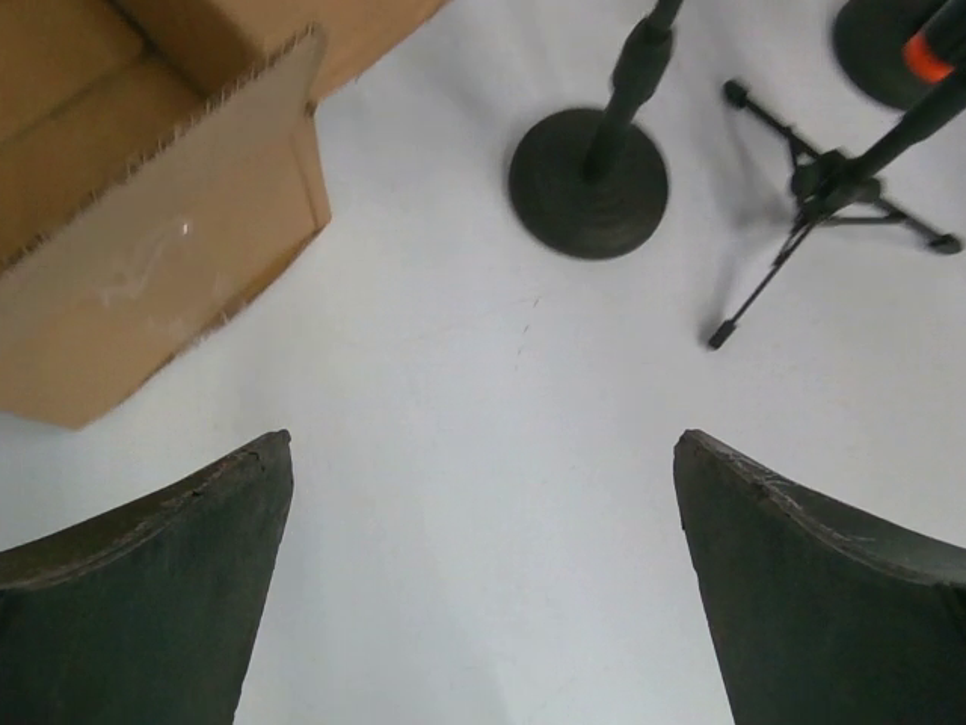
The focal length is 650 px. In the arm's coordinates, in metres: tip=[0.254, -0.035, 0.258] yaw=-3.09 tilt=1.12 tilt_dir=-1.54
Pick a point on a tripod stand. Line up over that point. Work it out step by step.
Tripod stand: at (833, 180)
Spot straight below the gripper: (469, 497)
Gap right in the image: about 0.221 m
Gap up in the image: about 0.184 m
Image right, in the arm's axes = (cos(yaw), sin(yaw)) = (cos(-3.09), sin(-3.09)) = (-0.999, -0.052)
Image up, in the arm's axes = (-sin(yaw), cos(yaw)) = (0.052, -0.999)
Move = gap right * image right + gap up * image up = 0.221 * (-0.999, -0.052) + 0.184 * (0.052, -0.999) = (-0.211, -0.195) m
New position = tip + move = (0.254, -0.035) + (-0.211, -0.195) = (0.043, -0.230) m
Length of the move = sqrt((-0.211)^2 + (-0.195)^2) = 0.287 m
Lined up before moving (within 0.02 m)? 0.287 >= 0.02, so no
